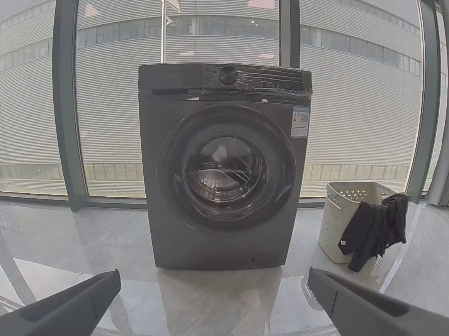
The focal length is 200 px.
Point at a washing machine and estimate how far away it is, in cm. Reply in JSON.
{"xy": [224, 130], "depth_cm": 62.7}
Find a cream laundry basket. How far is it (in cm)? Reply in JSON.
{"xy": [347, 189], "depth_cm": 97.0}
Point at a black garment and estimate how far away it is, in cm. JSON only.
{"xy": [376, 227], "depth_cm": 69.1}
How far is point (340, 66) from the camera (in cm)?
114.9
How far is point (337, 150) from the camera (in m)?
1.341
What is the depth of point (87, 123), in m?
1.257
